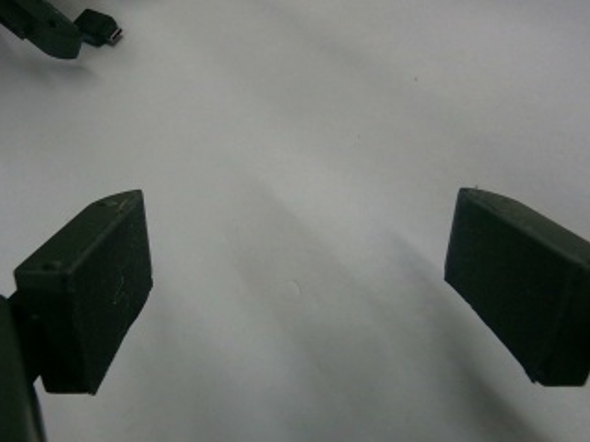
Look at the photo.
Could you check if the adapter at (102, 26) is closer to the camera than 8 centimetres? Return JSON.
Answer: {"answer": false}
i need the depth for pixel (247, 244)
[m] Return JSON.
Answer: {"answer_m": 0.136}
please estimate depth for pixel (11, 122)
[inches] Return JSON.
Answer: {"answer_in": 7.1}
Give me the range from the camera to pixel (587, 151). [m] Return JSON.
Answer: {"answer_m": 0.130}
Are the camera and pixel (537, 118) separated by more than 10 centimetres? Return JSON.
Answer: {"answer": true}
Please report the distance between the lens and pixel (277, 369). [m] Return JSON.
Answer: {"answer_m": 0.117}
